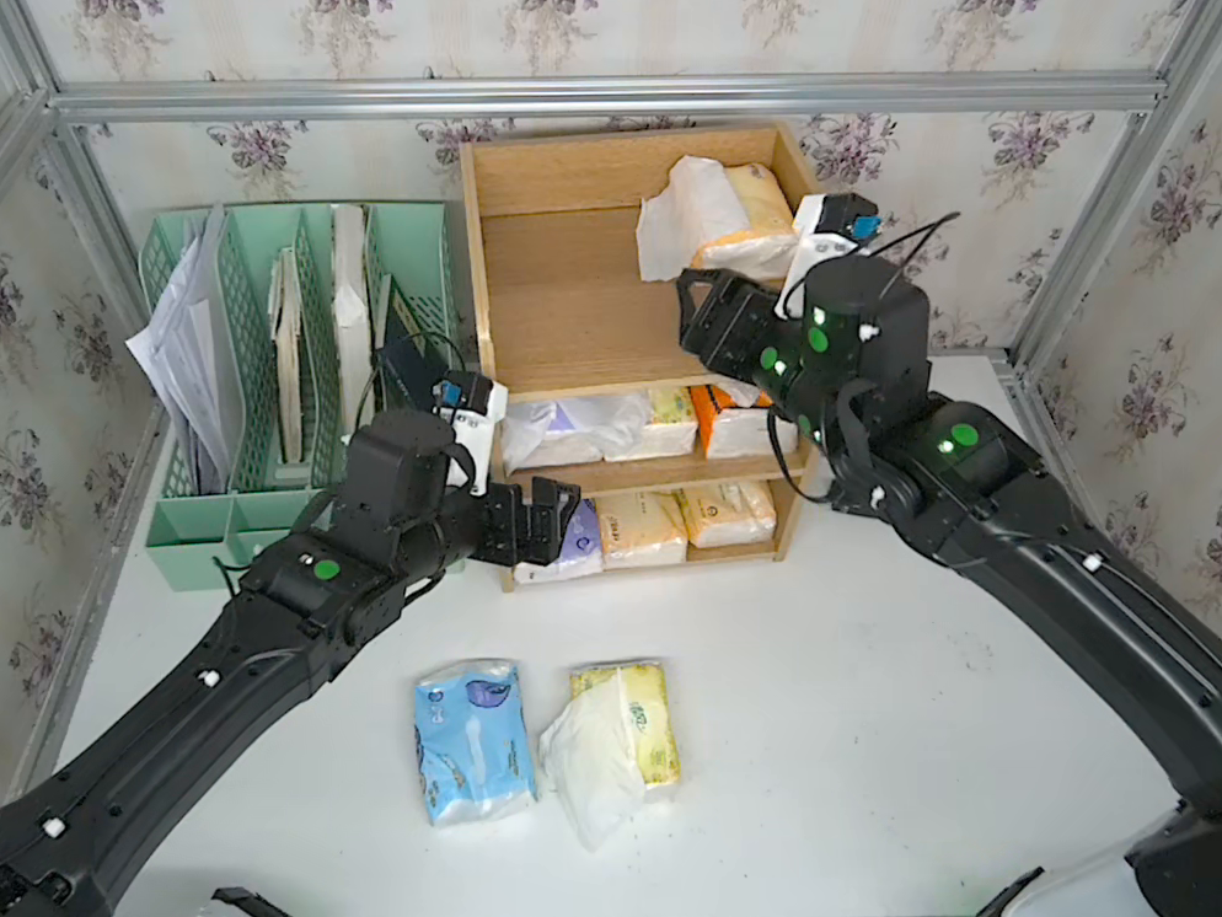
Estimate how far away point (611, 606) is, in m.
0.99
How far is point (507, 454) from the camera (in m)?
0.84
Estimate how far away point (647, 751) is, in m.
0.84
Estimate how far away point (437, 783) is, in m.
0.83
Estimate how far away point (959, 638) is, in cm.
96.9
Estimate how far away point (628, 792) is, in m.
0.82
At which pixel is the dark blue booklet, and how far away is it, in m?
(413, 380), 1.034 m
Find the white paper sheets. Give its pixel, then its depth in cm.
(205, 400), 91.1 cm
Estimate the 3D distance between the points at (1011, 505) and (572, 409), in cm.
44.0
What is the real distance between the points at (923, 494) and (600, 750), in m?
0.46
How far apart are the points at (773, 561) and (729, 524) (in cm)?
8.8
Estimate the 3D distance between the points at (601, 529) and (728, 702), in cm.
22.3
